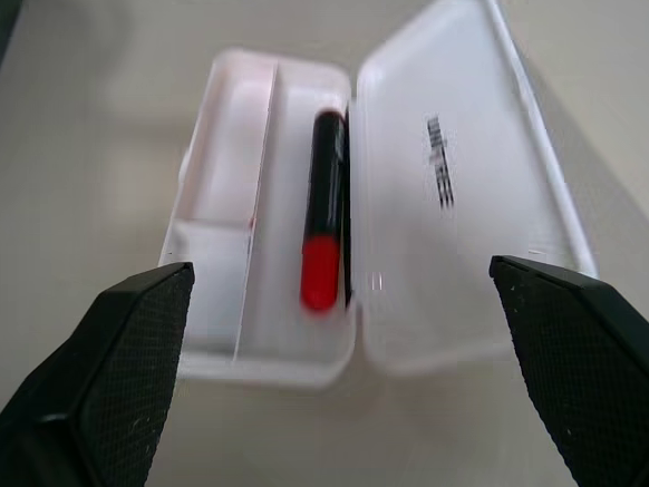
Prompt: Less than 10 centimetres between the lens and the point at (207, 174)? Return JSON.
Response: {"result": false}

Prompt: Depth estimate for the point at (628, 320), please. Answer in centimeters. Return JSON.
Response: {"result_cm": 6.9}

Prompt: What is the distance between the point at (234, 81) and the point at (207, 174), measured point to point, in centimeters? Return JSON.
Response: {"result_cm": 8.1}

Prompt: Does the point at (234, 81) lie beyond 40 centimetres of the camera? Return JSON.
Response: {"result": false}

